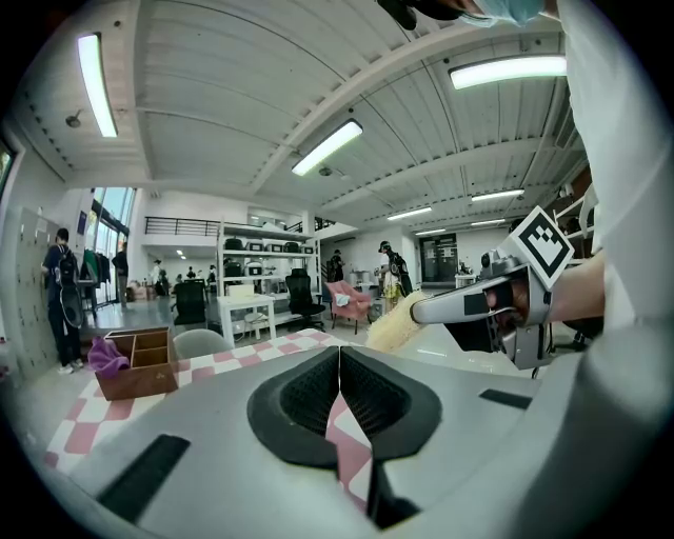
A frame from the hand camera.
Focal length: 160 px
Give the pixel coordinates of a scrubber.
(396, 328)

Which one is closer to the lens, the point at (222, 366) or the point at (318, 155), in this image?
The point at (222, 366).

